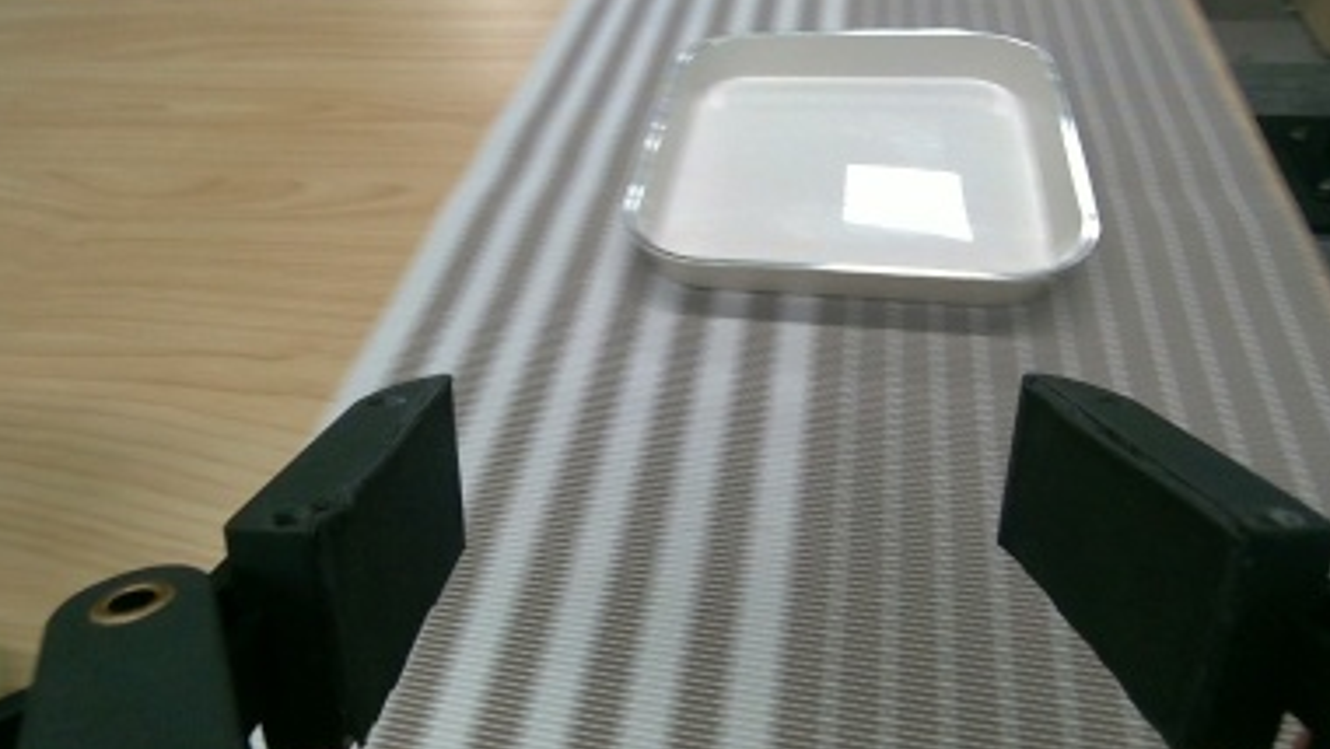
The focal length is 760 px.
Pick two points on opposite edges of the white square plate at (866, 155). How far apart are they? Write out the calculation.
Actual span: about 15.4 cm
Edge pixels: (641, 146), (1085, 173)
Span in the image = sqrt((1085 - 641)^2 + (173 - 146)^2) = 445 px
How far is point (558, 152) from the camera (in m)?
0.324
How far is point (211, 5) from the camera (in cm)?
47.0
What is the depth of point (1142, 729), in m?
0.162
